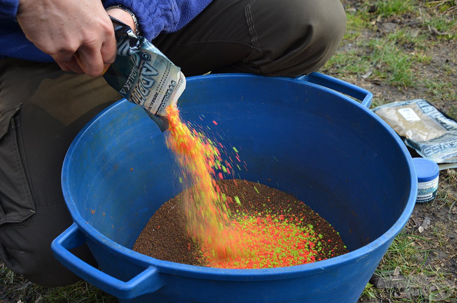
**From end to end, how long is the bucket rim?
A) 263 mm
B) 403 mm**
B) 403 mm

